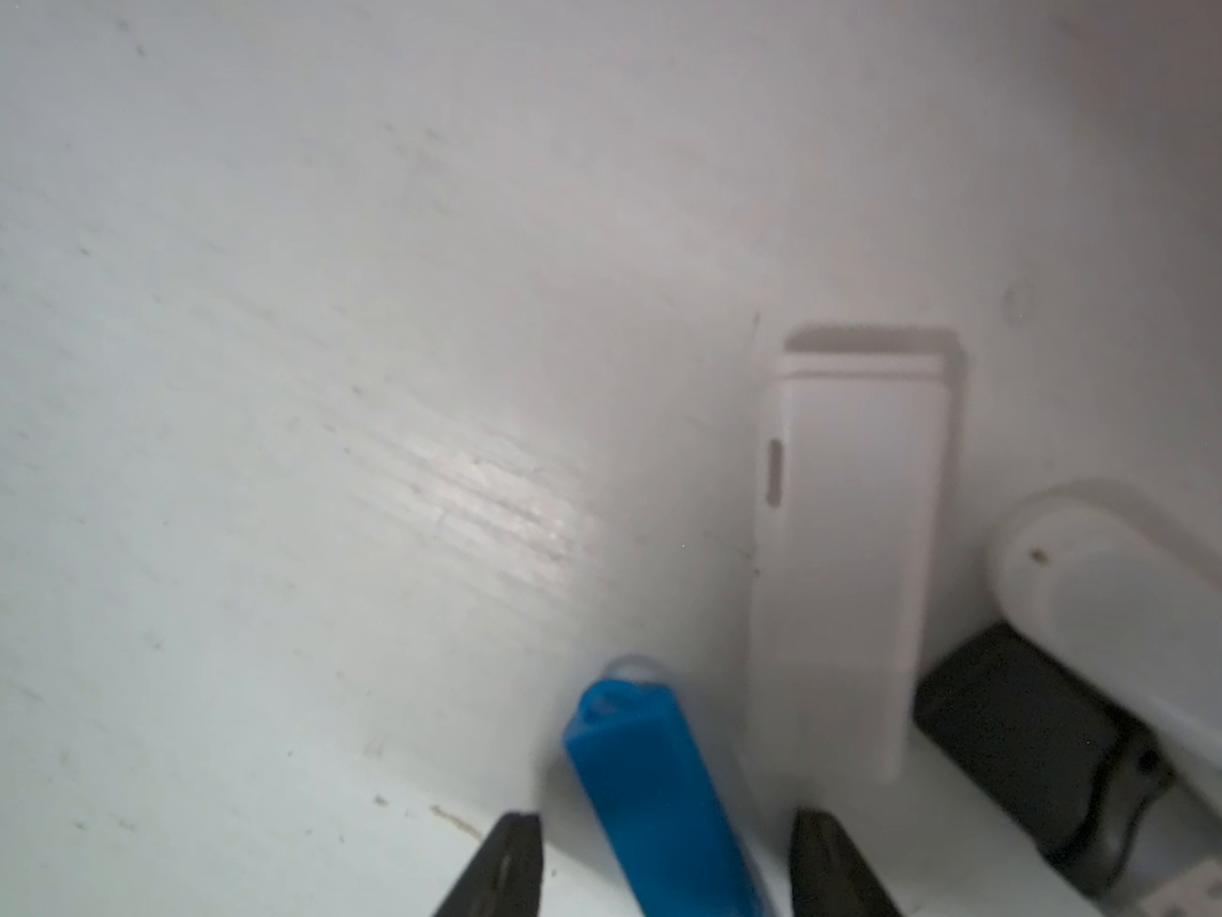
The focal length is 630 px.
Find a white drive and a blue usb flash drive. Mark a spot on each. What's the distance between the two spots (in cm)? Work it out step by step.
White drive: at (847, 551), depth ≈ 7.8 cm
Blue usb flash drive: at (663, 837), depth ≈ 8.7 cm
Offset in the image plane ≈ 4.4 cm
Depth offset = 8.7 − 7.8 = 0.9 cm
Distance = √(offset in the image plane² + depth offset²) = √(4.4² + 0.9²) = 4.5 cm
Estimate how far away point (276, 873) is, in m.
0.107
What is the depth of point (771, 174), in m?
0.067
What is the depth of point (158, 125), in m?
0.073
